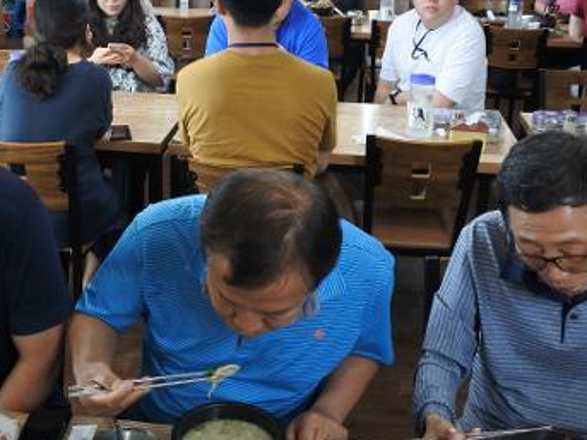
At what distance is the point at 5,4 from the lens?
8.25m

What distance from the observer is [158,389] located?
1.78 meters

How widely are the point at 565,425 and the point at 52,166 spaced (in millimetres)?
1970

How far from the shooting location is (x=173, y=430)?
1.46 meters

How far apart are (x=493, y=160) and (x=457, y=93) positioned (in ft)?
2.46

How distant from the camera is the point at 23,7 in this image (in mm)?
8103

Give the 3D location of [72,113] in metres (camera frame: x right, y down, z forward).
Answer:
(-0.84, -0.40, 3.10)

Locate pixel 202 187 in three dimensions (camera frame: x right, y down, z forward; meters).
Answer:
(-0.34, -0.12, 3.12)

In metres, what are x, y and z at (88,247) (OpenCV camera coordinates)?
(-0.86, 0.12, 3.44)

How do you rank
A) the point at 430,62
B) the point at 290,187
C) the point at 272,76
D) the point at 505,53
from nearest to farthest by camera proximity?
the point at 290,187, the point at 272,76, the point at 430,62, the point at 505,53

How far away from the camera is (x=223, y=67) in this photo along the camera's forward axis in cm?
284

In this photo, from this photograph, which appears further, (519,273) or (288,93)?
(288,93)

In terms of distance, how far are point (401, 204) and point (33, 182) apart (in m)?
1.43

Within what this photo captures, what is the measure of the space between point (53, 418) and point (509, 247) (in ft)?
3.22

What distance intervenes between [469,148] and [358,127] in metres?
0.76

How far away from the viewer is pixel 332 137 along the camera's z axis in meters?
3.11

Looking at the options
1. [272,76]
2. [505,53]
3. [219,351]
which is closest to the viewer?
[219,351]

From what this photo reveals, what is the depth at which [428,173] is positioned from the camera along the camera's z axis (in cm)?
322

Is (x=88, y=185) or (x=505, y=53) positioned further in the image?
(x=505, y=53)

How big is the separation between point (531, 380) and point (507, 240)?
315mm

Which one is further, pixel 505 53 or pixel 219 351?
pixel 505 53

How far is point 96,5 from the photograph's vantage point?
431 cm

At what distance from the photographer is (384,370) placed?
3.38m
